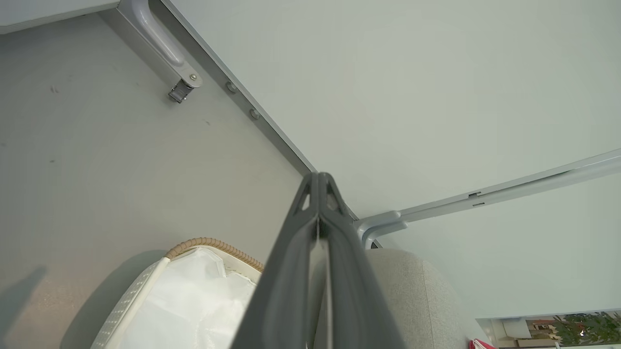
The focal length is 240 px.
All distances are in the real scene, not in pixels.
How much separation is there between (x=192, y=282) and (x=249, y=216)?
0.270 metres

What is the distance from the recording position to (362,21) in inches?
21.08

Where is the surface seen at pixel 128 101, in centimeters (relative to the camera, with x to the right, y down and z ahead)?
(-40.4, -18.4, 51.4)

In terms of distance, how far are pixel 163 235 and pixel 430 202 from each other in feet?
2.653

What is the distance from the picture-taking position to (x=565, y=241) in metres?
0.816

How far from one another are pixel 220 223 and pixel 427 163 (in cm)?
63.2

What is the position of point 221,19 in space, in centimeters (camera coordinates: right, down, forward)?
(-22.9, -42.6, 59.9)

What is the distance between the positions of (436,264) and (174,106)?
1178 millimetres

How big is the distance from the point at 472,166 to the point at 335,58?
1.699 feet

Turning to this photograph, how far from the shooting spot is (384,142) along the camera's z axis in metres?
0.724

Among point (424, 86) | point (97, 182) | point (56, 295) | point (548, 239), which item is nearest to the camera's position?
point (56, 295)

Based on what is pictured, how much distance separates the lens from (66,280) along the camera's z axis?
34.1 centimetres

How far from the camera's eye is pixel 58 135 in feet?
1.291

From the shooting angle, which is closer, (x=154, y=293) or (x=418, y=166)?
(x=154, y=293)

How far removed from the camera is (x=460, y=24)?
496 mm

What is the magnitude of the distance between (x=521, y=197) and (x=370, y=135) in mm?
542

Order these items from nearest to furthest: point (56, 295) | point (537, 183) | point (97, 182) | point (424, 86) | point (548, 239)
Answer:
point (56, 295), point (97, 182), point (424, 86), point (537, 183), point (548, 239)

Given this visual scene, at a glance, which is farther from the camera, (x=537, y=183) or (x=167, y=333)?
(x=537, y=183)

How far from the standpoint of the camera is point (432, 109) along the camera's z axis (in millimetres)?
630

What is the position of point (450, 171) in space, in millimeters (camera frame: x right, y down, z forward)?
(442, -40, 740)

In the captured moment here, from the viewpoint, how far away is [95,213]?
15.80 inches

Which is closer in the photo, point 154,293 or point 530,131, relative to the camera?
point 154,293

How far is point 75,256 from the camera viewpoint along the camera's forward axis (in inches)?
14.17
